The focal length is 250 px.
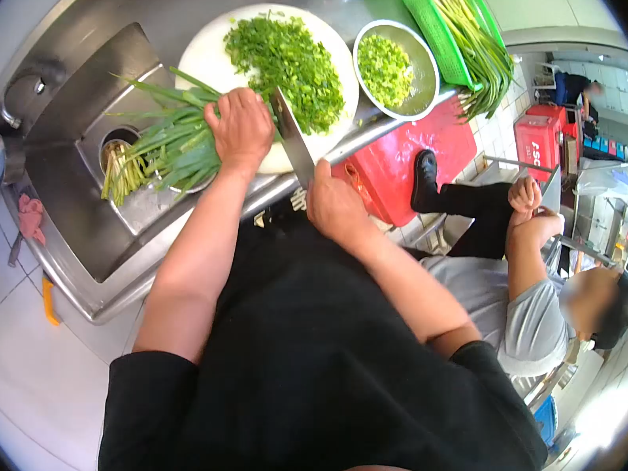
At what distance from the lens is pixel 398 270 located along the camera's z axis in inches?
13.31

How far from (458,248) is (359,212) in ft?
1.911

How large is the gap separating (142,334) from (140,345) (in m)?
0.012

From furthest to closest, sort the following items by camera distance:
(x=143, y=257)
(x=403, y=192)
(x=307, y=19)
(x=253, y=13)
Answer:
1. (x=403, y=192)
2. (x=143, y=257)
3. (x=307, y=19)
4. (x=253, y=13)

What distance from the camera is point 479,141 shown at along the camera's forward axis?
1.813 m

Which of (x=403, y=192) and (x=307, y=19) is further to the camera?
(x=403, y=192)

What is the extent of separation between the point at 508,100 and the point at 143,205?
11.016 feet

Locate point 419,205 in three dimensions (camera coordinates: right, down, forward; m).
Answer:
(0.451, -0.121, 0.965)

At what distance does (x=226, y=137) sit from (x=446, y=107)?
1059 millimetres

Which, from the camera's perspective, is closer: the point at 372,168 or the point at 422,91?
the point at 422,91

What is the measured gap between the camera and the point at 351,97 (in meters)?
0.436

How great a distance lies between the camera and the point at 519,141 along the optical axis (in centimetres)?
190.3

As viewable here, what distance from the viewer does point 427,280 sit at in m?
0.329

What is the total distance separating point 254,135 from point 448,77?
62.9 cm

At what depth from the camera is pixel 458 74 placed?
496mm

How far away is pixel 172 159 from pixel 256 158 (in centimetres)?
15.4

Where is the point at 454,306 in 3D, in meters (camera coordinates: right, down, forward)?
(0.208, 0.107, 0.307)

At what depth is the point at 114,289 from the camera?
1.615 ft

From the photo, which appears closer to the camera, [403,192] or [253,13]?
[253,13]

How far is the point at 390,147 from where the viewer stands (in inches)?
35.36

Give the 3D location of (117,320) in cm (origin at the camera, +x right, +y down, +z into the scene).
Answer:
(-56.9, 26.2, 50.8)

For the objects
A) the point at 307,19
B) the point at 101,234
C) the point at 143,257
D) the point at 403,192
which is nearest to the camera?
the point at 307,19

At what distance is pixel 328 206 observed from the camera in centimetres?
36.7
